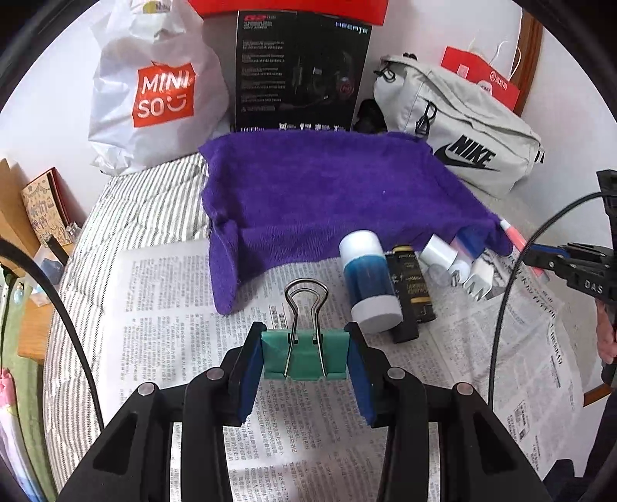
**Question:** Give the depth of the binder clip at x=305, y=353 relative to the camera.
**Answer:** ~104 millimetres.

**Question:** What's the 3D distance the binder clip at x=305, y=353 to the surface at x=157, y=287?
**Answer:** ~143 millimetres.

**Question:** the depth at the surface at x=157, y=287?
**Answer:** ~172 millimetres.

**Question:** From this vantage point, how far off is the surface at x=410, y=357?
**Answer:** ~159 millimetres.

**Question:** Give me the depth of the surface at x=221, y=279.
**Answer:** ~155 millimetres.

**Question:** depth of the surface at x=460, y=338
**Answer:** ~171 millimetres.

